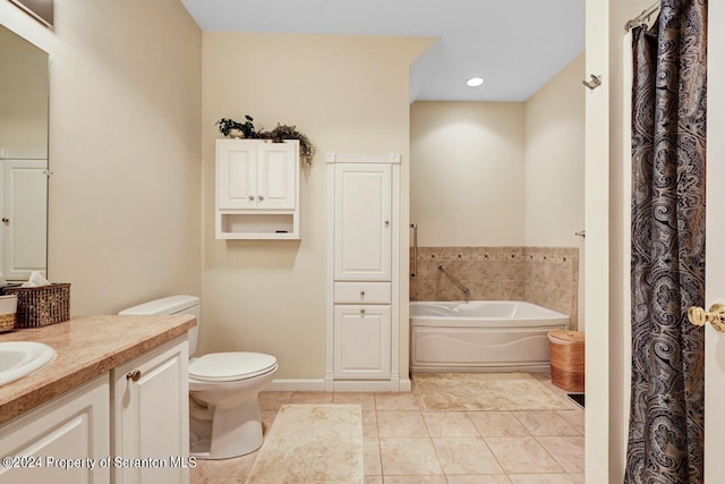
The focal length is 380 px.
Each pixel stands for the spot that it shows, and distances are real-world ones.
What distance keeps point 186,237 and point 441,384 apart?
2262mm

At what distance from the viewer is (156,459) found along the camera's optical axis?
1.14m

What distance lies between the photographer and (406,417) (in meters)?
2.48

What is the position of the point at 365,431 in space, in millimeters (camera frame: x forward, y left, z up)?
(2291, -17, -1149)

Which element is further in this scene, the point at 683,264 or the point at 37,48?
the point at 37,48

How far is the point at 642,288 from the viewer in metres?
1.10

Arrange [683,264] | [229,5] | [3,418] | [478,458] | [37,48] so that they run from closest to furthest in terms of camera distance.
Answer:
1. [3,418]
2. [683,264]
3. [37,48]
4. [478,458]
5. [229,5]

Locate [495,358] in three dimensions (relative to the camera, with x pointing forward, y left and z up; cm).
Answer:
(334, -118, -103)

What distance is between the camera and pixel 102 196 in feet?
5.73

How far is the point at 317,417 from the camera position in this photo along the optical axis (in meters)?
2.45

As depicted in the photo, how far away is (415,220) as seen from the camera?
4.16 meters

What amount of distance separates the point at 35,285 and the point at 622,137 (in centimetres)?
201

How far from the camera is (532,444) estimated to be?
85.0 inches

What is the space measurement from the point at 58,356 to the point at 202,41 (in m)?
2.72

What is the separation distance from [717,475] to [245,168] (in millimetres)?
2700

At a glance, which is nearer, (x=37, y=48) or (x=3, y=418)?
(x=3, y=418)

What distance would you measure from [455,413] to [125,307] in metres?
2.11

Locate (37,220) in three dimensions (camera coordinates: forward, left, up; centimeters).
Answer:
(138, 119, 8)

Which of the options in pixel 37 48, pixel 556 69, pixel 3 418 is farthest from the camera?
pixel 556 69

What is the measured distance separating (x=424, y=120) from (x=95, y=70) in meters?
3.15

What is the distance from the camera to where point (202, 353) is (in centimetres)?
286

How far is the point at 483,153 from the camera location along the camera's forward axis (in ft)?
13.7

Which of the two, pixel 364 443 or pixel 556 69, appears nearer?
pixel 364 443
